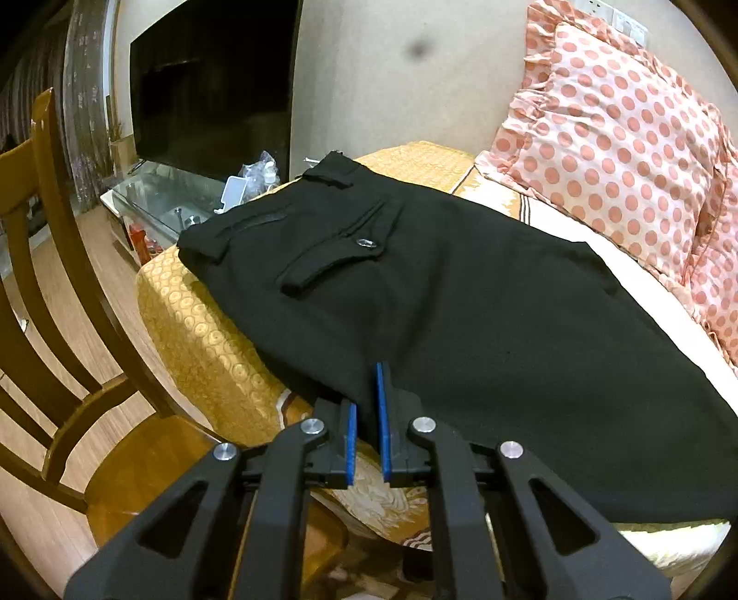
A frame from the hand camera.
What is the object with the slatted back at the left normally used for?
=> It is normally used for sitting on.
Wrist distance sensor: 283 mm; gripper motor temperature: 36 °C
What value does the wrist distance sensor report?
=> 283 mm
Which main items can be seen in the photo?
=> Dark garment, polka-dot pillows, wooden chair, black screen, glass-topped stand, gripper
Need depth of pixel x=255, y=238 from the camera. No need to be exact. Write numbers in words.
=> Fifteen centimetres.
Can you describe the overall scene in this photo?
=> A two-fingered black gripper with blue-edged tips reaches toward a dark garment spread over a yellow and white patterned cover. Pink polka-dot pillows lie at the right, and a wooden chair stands at the left. A large black screen and a glass-topped stand are in the background.
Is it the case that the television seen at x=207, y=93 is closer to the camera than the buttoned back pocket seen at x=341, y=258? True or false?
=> False.
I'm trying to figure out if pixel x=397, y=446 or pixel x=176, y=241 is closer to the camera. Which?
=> Pixel x=397, y=446.
